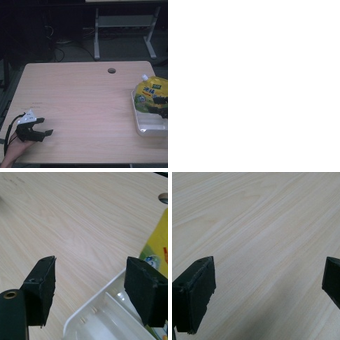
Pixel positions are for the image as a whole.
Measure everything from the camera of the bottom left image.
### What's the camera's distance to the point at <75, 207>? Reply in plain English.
It's 16.6 inches away.

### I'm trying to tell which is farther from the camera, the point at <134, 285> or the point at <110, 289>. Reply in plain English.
The point at <110, 289> is more distant.

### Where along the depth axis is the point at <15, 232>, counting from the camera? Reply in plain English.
The camera is 15.1 inches from the point at <15, 232>.

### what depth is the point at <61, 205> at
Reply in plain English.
The point at <61, 205> sits about 16.9 inches away.

